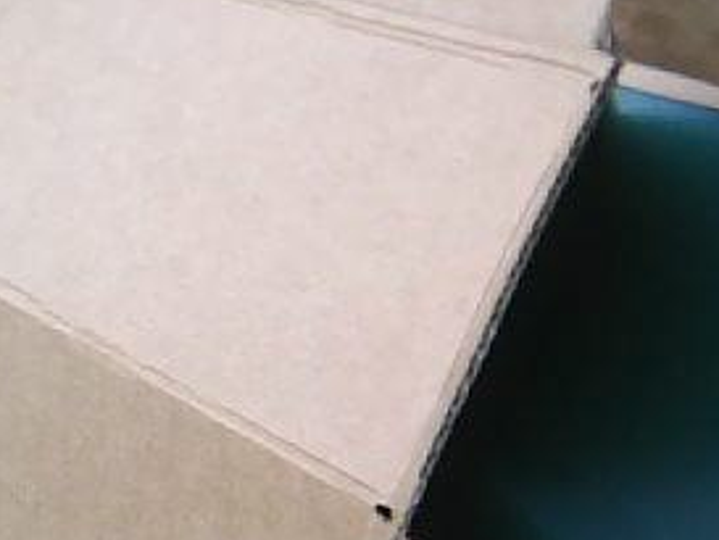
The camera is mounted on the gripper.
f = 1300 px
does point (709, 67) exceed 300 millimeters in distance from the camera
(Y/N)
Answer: N
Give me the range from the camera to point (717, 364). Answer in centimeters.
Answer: approx. 25.1 centimeters
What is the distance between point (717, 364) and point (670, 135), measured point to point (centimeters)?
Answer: approx. 4.6 centimeters
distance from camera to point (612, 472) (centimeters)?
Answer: approx. 26.4 centimeters
